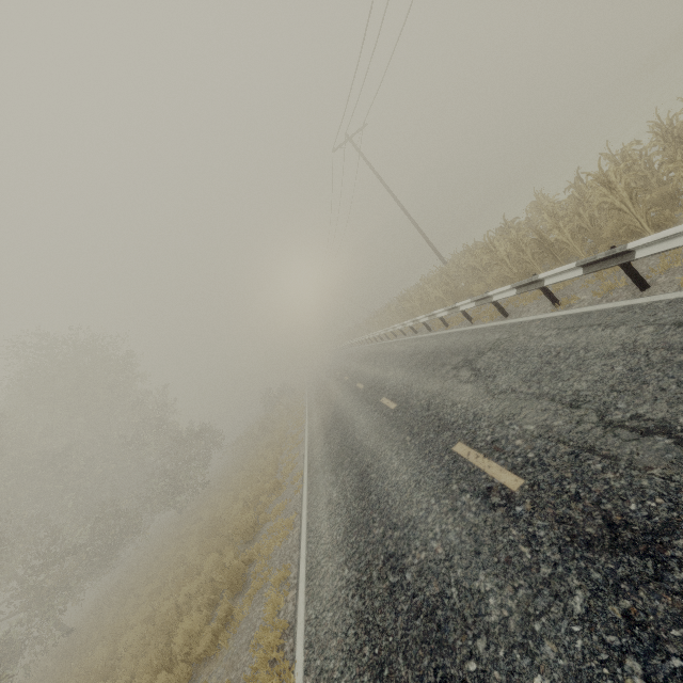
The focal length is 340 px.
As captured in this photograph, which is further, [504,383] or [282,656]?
[504,383]

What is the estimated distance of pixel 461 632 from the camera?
3.12m

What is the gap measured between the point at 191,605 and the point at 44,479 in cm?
1868

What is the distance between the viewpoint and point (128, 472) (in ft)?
97.1

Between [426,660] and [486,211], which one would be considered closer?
[426,660]

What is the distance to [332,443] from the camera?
11.9m

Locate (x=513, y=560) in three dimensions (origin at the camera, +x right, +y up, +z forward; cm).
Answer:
(166, -211, 329)

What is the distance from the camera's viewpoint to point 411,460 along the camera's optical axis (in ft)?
21.3

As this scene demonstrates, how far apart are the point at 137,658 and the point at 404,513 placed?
9.47 meters

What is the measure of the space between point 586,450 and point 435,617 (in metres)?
2.34

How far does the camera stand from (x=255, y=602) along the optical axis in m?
7.21

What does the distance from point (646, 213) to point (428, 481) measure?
22.9ft

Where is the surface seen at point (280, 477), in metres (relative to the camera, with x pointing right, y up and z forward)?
(-2.66, -5.90, 14.82)

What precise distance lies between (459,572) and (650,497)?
6.35ft

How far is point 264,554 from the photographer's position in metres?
8.74

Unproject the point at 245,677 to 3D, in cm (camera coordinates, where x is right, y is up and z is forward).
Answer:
(-152, -533, 542)

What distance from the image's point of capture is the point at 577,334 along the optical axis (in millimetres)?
5836

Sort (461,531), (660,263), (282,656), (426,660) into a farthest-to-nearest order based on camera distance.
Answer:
(660,263), (282,656), (461,531), (426,660)

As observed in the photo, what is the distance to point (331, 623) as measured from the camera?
4.62 meters

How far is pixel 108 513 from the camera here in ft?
69.4

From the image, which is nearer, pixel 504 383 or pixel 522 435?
pixel 522 435

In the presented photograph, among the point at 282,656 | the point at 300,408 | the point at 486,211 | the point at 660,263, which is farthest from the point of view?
the point at 486,211
